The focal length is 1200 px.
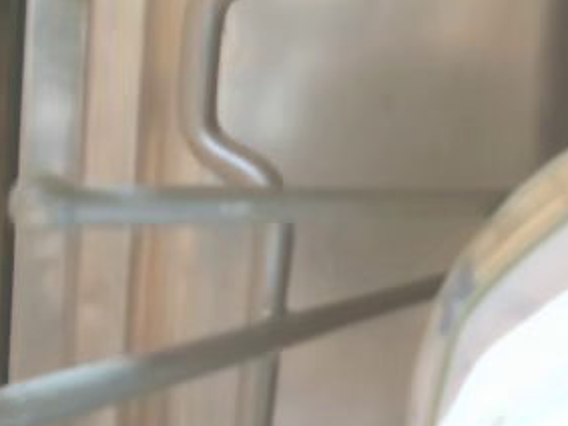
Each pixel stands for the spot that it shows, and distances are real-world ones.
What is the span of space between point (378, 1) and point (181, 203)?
0.199 feet

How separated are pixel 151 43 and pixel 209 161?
0.027 metres

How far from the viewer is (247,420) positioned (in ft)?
0.900

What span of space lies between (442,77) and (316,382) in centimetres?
7.3

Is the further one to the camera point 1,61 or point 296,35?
point 1,61

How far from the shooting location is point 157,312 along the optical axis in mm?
273

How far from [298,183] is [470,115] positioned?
0.132 ft

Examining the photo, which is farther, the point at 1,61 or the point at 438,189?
the point at 1,61

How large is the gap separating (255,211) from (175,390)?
0.046 metres

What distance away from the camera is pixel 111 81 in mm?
266

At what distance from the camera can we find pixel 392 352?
0.267 meters

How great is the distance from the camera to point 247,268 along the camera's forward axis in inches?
10.61

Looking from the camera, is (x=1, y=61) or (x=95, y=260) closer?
(x=95, y=260)

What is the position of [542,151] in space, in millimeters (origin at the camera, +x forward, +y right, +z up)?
(261, 56, 14)

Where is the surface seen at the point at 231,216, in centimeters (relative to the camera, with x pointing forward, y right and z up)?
(26.7, -1.1, -0.1)

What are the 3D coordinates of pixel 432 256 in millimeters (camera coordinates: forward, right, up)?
(263, 32, -9)

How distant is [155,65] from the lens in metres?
0.265

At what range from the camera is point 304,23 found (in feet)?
0.851

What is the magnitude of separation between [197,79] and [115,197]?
0.031 m

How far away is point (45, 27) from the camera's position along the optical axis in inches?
11.46

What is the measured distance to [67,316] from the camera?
287 mm
